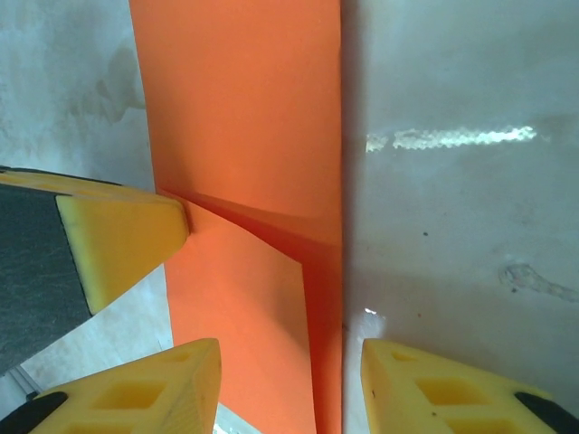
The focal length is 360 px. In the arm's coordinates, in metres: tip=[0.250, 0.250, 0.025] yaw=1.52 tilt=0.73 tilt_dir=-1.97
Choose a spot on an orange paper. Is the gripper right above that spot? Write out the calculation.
Orange paper: pixel (240, 74)
Where the gripper would land: (325, 331)
Gap right in the image ≈ -0.029 m
Gap up in the image ≈ 0.074 m
Image right, in the arm's axes = (cos(yaw), sin(yaw)) = (cos(1.52), sin(1.52)) = (0.051, 0.999)
Image up, in the arm's axes = (-sin(yaw), cos(yaw)) = (-0.999, 0.051)
Move = gap right · image right + gap up · image up = -0.029 · (0.051, 0.999) + 0.074 · (-0.999, 0.051) = (-0.075, -0.025) m
Target = tip + move = (0.250, 0.250) + (-0.075, -0.025) = (0.175, 0.225) m
Length of the move = √((-0.075)² + (-0.025)²) = 0.079 m
Lined up (within 0.02 m)? 0.079 ≥ 0.02, so no
